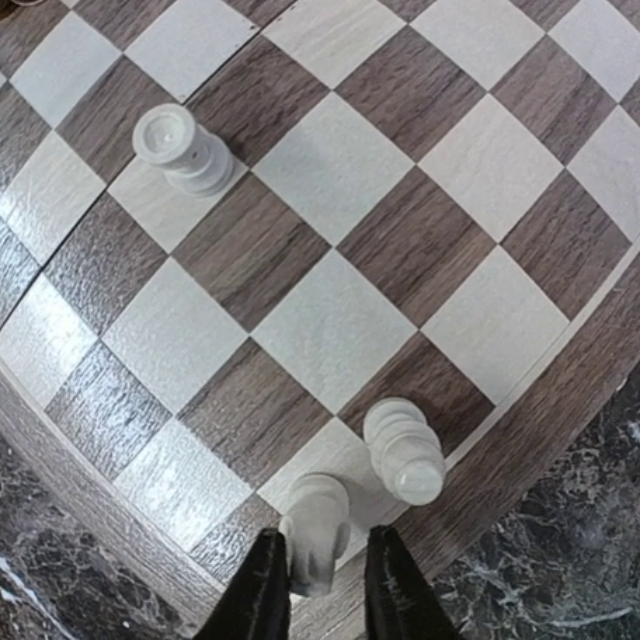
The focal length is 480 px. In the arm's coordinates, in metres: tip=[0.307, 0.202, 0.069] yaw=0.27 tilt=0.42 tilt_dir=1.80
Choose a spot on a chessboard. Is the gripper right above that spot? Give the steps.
Chessboard: pixel (465, 145)
Where the gripper would land: (326, 548)
Offset right in the image ≈ 0.037 m
Offset up in the image ≈ 0.092 m
Image right, in the arm's axes = (cos(yaw), sin(yaw)) = (cos(0.27), sin(0.27)) = (0.964, 0.267)
Image up, in the arm's axes = (-sin(yaw), cos(yaw)) = (-0.267, 0.964)
Move = offset right × image right + offset up × image up = 0.037 × (0.964, 0.267) + 0.092 × (-0.267, 0.964) = (0.011, 0.099) m
New position = tip + move = (0.307, 0.202) + (0.011, 0.099) = (0.318, 0.301) m
Distance to move = √(0.011² + 0.099²) = 0.100 m
Lined up (within 0.02 m)? 0.100 ≥ 0.02, so no
